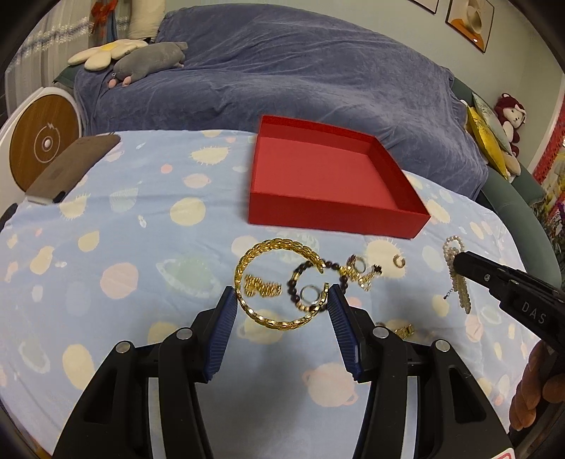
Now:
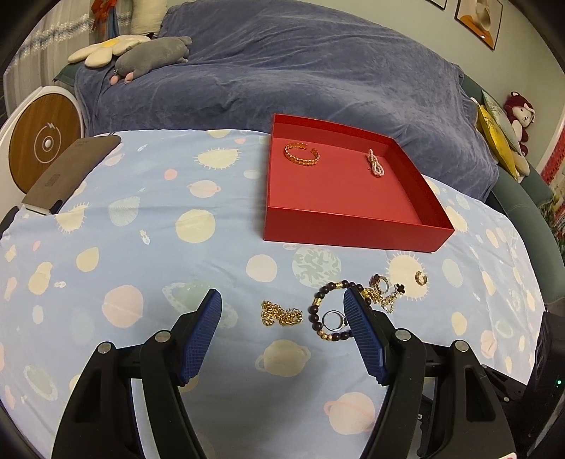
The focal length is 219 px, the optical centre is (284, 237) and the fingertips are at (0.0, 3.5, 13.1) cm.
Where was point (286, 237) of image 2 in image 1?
[268, 220]
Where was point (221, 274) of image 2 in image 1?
[209, 252]
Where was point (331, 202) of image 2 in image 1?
[312, 189]
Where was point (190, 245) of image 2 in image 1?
[183, 227]
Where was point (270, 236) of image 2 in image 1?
[253, 218]
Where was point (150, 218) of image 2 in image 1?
[147, 205]
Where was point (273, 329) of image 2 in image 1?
[254, 300]
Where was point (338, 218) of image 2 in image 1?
[317, 204]
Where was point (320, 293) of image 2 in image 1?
[298, 269]
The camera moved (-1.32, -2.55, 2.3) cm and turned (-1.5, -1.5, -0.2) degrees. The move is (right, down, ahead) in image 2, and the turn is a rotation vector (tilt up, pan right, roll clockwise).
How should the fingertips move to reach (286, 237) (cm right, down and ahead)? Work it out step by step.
Match in image 1: (268, 220)
Lens distortion: small
Corrected for the turn = (268, 220) rotated by (1.5, 1.5, 0.2) degrees = (274, 214)
Disparity in y = 214 − 237 = -23 px
Pixels from centre = 214 − 237 = -23 px
Depth = (focal length × move down − pixels from centre × move ahead) / disparity = (219 × (-2.55) − (-23) × 2.3) / (-23) = (-558.45 − (-52.9)) / (-23) = -505.55 / (-23) = 22.0 cm
Right of the camera = (x − centre x) × depth / focal length = (286 − 284) × 22.0 / 219 = 0.2 cm
Down from the camera = (y − centre y) × depth / focal length = (237 − 237) × 22.0 / 219 = 0.0 cm
From the fingertips = (right, down, depth) − fingertips = (0.2, 0.0, 22.0) − (0.0, 3.5, 13.1) = (0.2, -3.5, 8.9) cm
Would closing now pinch that exact spot? no
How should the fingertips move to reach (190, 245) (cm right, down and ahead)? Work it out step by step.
Match in image 1: (183, 227)
Lens distortion: small
Corrected for the turn = (183, 227) rotated by (1.5, 1.5, 0.2) degrees = (190, 221)
Disparity in y = 221 − 245 = -24 px
Pixels from centre = 221 − 237 = -16 px
Depth = (focal length × move down − pixels from centre × move ahead) / disparity = (219 × (-2.55) − (-16) × 2.3) / (-24) = (-558.45 − (-36.8)) / (-24) = -521.65 / (-24) = 21.7 cm
Right of the camera ≈ -9.8 cm
Down from the camera ≈ 0.8 cm
From the fingertips = (right, down, depth) − fingertips = (-9.8, 0.8, 21.7) − (0.0, 3.5, 13.1) = (-9.8, -2.7, 8.6) cm
Would closing now pinch that exact spot? no
